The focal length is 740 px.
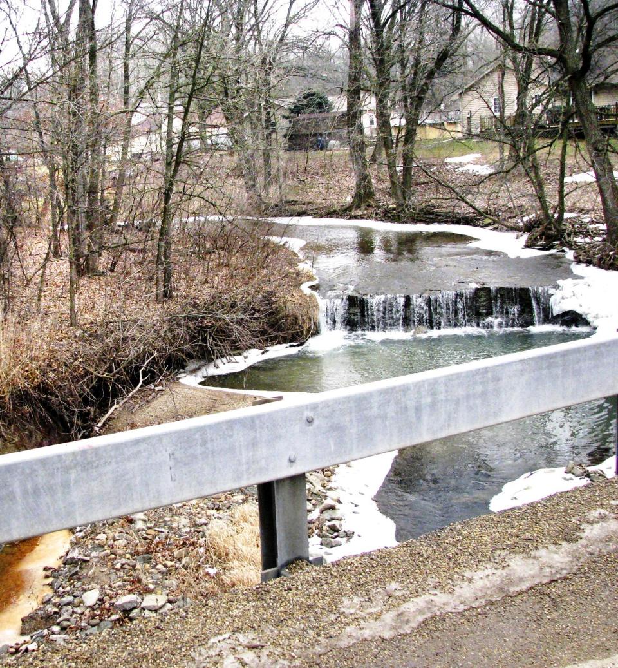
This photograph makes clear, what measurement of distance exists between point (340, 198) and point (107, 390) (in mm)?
20279

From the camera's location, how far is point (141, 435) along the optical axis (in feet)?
9.63

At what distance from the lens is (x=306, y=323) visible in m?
13.7

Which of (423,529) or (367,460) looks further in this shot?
(367,460)

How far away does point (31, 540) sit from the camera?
630 cm

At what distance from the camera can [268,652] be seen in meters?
2.67

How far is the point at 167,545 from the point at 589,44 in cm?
1349

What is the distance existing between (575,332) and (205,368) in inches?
273

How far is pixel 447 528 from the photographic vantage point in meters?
3.64

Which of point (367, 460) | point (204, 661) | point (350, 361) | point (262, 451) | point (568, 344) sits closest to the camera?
point (204, 661)

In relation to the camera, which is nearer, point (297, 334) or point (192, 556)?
point (192, 556)

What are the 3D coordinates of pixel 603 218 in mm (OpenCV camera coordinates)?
(7724, -3022, 19406)

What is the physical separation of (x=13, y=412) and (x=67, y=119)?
435 cm

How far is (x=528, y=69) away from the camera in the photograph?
1823 centimetres

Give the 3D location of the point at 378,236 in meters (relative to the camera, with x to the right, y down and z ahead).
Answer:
(2.06, -2.89, 21.88)

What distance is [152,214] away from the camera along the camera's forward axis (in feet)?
43.5

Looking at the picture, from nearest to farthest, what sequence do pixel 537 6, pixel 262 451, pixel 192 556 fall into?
pixel 262 451 → pixel 192 556 → pixel 537 6

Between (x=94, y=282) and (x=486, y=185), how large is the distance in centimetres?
2021

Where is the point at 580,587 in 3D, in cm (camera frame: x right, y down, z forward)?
(113, 106, 309)

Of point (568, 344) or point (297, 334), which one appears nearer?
point (568, 344)

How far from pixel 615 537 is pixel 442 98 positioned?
17.3 metres

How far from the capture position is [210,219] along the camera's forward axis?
14.6m

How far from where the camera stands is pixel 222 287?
1329 centimetres
